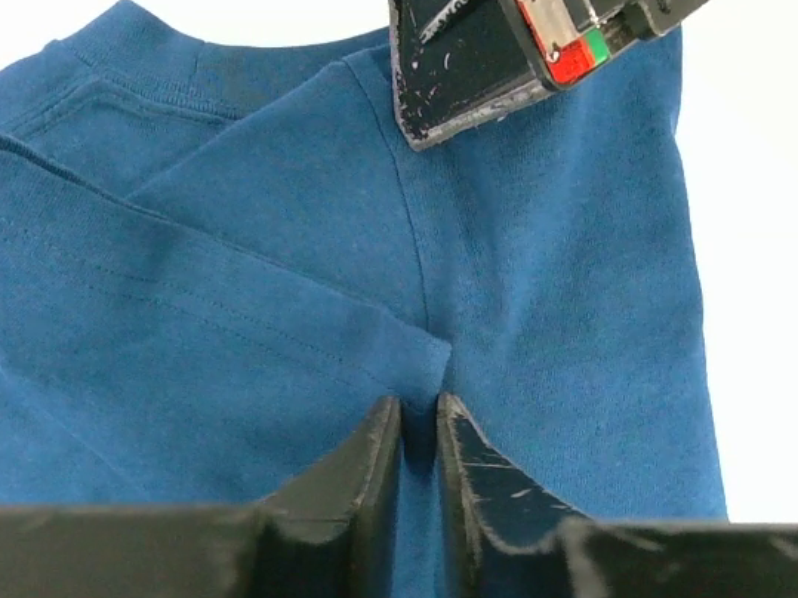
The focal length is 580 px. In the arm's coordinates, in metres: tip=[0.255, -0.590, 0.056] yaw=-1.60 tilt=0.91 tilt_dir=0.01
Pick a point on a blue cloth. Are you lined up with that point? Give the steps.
Blue cloth: pixel (200, 253)
Spot straight below the gripper: (418, 408)
Gap right in the image ~ -0.065 m
Gap up in the image ~ 0.045 m
Image right, in the arm's axes = (cos(yaw), sin(yaw)) = (cos(-1.60), sin(-1.60)) = (-0.029, -1.000)
Image up, in the arm's axes = (-sin(yaw), cos(yaw)) = (1.000, -0.029)
Move = gap right * image right + gap up * image up = -0.065 * (-0.029, -1.000) + 0.045 * (1.000, -0.029) = (0.047, 0.064) m
New position = tip + move = (0.255, -0.590) + (0.047, 0.064) = (0.302, -0.526) m
Length of the move = sqrt(0.047**2 + 0.064**2) = 0.079 m
Lined up (within 0.02 m)? 0.079 >= 0.02, so no
